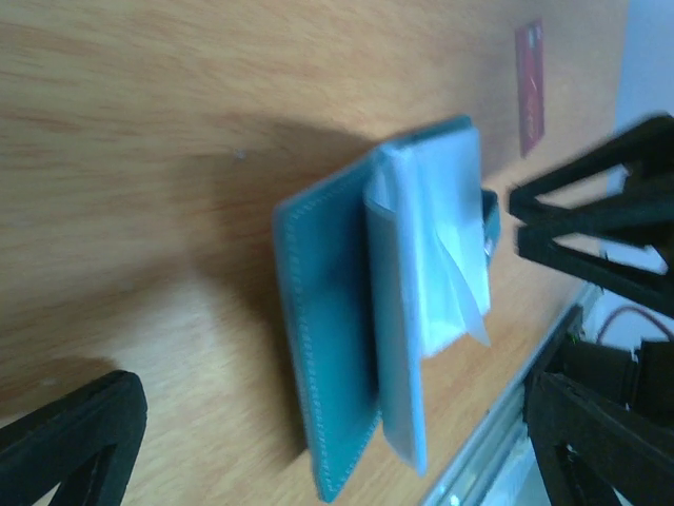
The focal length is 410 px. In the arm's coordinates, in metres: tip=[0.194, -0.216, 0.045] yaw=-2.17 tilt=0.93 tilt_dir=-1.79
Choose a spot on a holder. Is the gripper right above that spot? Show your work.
Holder: pixel (337, 317)
Spot straight below the gripper: (231, 352)
Error right in the picture ≈ 0.024 m
Error up in the picture ≈ 0.009 m
Picture right, in the arm's axes = (cos(yaw), sin(yaw)) = (cos(-2.17), sin(-2.17)) = (-0.564, -0.826)
Picture up, in the arm's axes = (-sin(yaw), cos(yaw)) = (0.826, -0.564)
Move = error right × picture right + error up × picture up = 0.024 × (-0.564, -0.826) + 0.009 × (0.826, -0.564) = (-0.006, -0.025) m
New position = tip + move = (0.194, -0.216) + (-0.006, -0.025) = (0.188, -0.241) m
Length of the move = √((-0.006)² + (-0.025)²) = 0.026 m
Lined up (within 0.02 m)? 0.026 ≥ 0.02, so no
